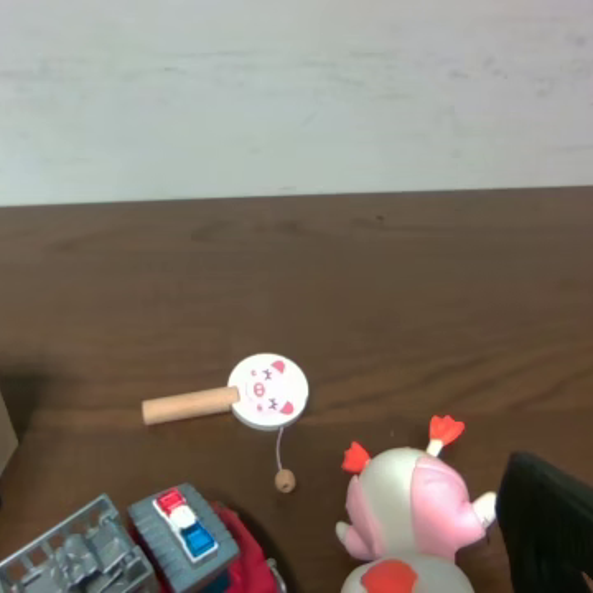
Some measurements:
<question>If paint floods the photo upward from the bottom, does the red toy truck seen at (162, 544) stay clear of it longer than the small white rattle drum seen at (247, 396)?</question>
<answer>No</answer>
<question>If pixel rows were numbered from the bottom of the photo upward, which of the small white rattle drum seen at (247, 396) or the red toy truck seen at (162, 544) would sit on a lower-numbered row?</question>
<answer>The red toy truck</answer>
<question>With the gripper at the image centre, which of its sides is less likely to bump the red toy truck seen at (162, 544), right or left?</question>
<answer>Right</answer>
